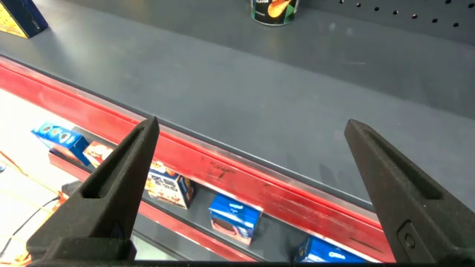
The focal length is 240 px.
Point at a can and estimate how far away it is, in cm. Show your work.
Location: (272, 12)
Edge pixels: (251, 12), (295, 12)
Apparent span = 295 - 251 = 44 px
True span ≈ 5.9 cm
Depth = focal length · true span / apparent span = 240 · 5.9 / 44 = 32.2 cm
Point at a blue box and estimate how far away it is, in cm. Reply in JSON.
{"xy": [234, 217], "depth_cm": 39.6}
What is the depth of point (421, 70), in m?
0.264
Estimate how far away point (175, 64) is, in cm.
27.2
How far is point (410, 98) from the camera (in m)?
0.241
